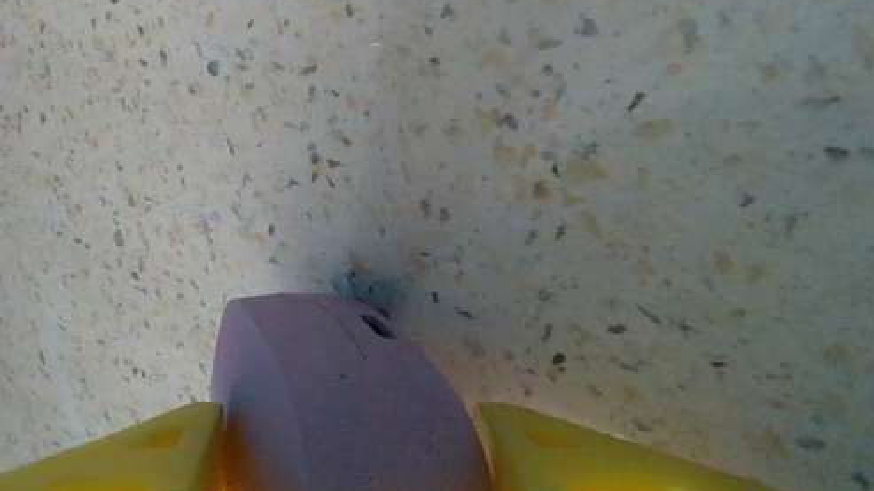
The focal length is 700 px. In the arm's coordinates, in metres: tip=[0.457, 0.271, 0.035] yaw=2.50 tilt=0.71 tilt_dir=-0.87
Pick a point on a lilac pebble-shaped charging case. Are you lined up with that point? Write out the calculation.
Lilac pebble-shaped charging case: at (350, 442)
Where the gripper would land if lowered vertically: (353, 440)
Offset right in the image: about 0.009 m
Offset up in the image: about 0.012 m
Image right, in the arm's axes = (cos(yaw), sin(yaw)) = (cos(2.50), sin(2.50)) = (-0.801, 0.598)
Image up, in the arm's axes = (-sin(yaw), cos(yaw)) = (-0.598, -0.801)
Move = offset right * image right + offset up * image up = 0.009 * (-0.801, 0.598) + 0.012 * (-0.598, -0.801) = (-0.014, -0.004) m
New position = tip + move = (0.457, 0.271) + (-0.014, -0.004) = (0.443, 0.267) m
Distance to move = sqrt((-0.014)^2 + (-0.004)^2) = 0.015 m
Lined up (within 0.02 m)? 0.015 < 0.02, so yes
